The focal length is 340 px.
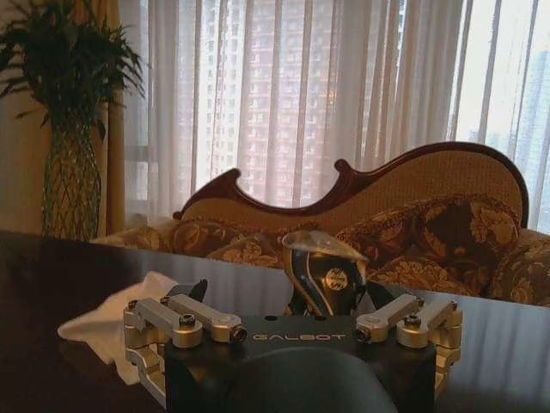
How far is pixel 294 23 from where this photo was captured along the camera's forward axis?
2161mm

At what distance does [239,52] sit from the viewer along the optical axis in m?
2.271

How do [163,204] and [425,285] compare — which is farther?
[163,204]

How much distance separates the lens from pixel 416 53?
2.031 m

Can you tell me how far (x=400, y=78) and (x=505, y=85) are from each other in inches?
22.78

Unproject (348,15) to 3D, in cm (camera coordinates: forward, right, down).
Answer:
(208.0, 47.9, -120.0)

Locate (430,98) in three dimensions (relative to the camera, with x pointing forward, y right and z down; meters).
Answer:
(2.043, 0.969, -0.672)

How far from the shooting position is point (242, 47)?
7.416ft

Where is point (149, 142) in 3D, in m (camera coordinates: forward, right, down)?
(2.533, -0.925, -0.499)

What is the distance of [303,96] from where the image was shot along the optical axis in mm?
2196

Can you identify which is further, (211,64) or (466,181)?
(211,64)

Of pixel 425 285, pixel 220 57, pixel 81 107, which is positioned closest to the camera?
pixel 425 285

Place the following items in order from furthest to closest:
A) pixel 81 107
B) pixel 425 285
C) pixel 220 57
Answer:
1. pixel 220 57
2. pixel 81 107
3. pixel 425 285

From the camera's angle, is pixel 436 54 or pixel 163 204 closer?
pixel 436 54

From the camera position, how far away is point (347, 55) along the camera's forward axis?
210.7cm

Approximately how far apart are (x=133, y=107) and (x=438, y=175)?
2164 mm

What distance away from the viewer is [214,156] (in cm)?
240.0

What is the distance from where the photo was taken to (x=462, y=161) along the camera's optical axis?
1.430 metres

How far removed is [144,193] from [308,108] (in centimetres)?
138.6

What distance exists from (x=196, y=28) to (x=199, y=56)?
18.6 centimetres

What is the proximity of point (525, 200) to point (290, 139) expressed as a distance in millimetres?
1341

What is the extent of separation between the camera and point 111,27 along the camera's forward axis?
2.356 m

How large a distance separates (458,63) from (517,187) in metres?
0.972
